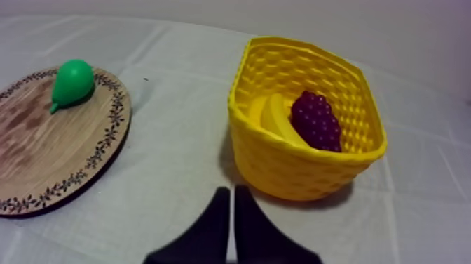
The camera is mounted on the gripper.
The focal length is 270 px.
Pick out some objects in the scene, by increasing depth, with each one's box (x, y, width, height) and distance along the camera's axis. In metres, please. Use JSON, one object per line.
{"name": "yellow basket", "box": [228, 37, 159, 164], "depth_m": 0.265}
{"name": "round wooden board", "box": [0, 67, 131, 150], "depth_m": 0.287}
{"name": "green balloon", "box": [50, 60, 45, 54], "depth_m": 0.342}
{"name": "yellow toy banana", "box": [260, 93, 49, 54], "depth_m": 0.366}
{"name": "purple toy grapes", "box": [291, 91, 50, 61], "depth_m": 0.372}

